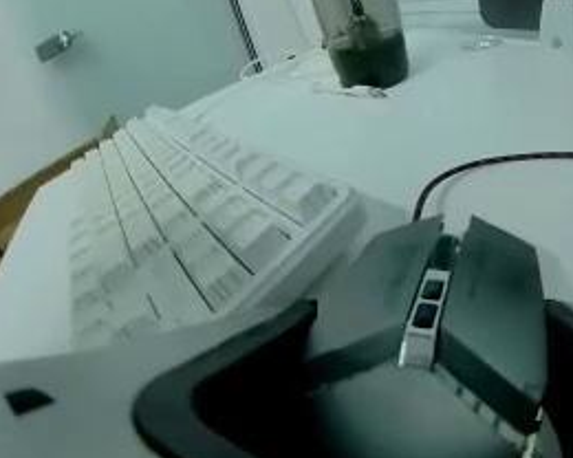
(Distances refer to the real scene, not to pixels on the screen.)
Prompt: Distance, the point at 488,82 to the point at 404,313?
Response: 236 millimeters.

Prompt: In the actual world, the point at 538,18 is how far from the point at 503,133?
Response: 194 millimeters.

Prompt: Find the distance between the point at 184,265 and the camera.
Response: 157 millimeters.

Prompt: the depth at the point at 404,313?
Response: 90 millimeters.

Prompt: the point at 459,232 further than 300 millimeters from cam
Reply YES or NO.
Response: NO.

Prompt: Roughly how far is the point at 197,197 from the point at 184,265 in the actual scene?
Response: 48 millimeters.

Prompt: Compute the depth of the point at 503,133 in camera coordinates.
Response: 169 millimeters.

